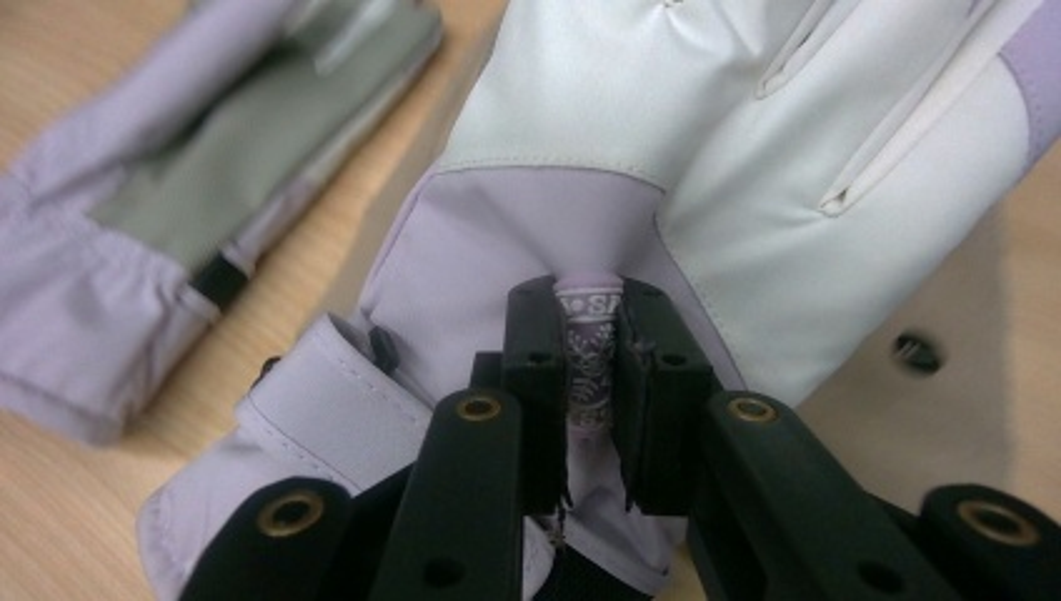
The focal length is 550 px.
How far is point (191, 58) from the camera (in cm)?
20.0
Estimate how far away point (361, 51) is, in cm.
23.8
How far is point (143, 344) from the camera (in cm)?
17.9
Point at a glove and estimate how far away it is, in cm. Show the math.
Pixel: (161, 186)
Endpoints: (89, 103), (265, 248)
Apparent size = √((265 - 89)² + (248 - 103)²) = 228 px
Physical size ≈ 8.3 cm
Depth = focal length × physical size / apparent size = 550 × 8.3 / 228 = 20.0 cm
